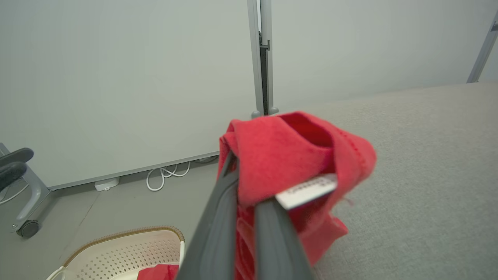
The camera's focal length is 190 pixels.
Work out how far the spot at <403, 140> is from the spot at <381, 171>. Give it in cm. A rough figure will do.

10

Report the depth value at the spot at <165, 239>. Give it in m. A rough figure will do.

0.49

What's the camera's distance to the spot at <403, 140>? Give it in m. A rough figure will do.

0.32

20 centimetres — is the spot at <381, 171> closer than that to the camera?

No

